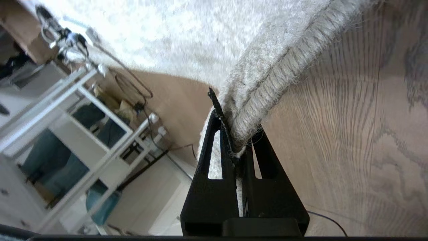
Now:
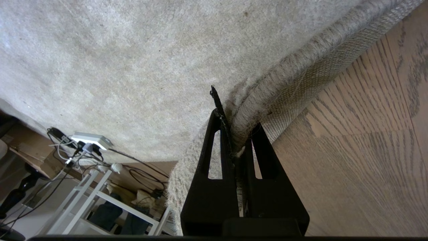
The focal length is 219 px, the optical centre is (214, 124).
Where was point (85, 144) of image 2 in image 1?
[70, 32]
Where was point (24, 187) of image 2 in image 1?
[12, 65]
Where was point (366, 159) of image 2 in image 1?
[327, 109]
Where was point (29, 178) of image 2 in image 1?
[18, 58]
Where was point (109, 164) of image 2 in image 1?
[96, 64]
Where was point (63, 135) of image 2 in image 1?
[50, 16]
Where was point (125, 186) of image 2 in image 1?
[111, 94]
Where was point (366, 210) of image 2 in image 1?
[313, 164]
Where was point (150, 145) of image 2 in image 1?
[135, 48]
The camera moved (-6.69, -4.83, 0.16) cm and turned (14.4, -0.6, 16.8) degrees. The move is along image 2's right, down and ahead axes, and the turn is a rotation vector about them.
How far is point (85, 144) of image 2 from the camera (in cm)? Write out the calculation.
Same point in image 1: (70, 32)
Lens distortion: small
Without the rotation = (70, 32) rotated by (-14.4, 0.6, -16.8) degrees = (68, 133)
Shift in x = 68 - 85 = -17 px
Pixels from centre = 68 - 214 = -146 px
Depth = (focal length × move right - pixels from centre × move ahead) / shift = (219 × (-6.69) - (-146) × 0.16) / (-17) = (-1465.11 - (-23.36)) / (-17) = -1441.75 / (-17) = 84.8 cm
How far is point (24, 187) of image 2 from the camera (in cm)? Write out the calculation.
Same point in image 1: (12, 65)
Lens distortion: small
Without the rotation = (12, 65) rotated by (-14.4, 0.6, -16.8) degrees = (16, 180)
Shift in x = 16 - 24 = -8 px, too small to triangulate
Depth ≈ 148.1 cm
